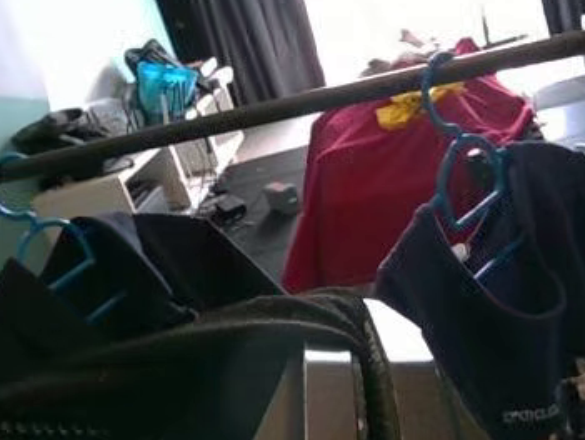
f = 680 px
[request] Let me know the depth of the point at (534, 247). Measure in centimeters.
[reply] 47.9
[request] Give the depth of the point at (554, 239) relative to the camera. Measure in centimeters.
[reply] 48.5
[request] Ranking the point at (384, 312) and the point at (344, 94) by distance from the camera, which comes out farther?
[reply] point at (344, 94)
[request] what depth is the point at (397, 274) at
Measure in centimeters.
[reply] 43.7
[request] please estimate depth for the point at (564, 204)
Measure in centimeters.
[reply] 50.0
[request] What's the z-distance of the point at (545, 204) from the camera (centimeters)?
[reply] 48.9
